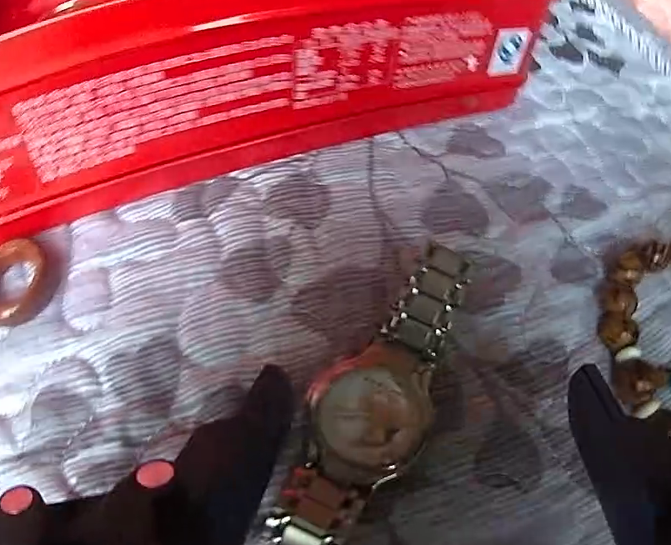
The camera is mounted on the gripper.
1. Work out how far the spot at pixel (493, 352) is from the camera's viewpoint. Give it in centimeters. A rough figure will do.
14 centimeters
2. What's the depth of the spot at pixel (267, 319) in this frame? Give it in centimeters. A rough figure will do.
14 centimeters
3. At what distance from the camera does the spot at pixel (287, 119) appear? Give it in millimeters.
160 millimeters
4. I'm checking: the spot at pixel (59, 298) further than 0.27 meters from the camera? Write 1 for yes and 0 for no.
0
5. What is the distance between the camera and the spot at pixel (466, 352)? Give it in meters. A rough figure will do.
0.14 meters
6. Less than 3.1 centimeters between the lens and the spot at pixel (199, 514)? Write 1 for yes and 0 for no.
0
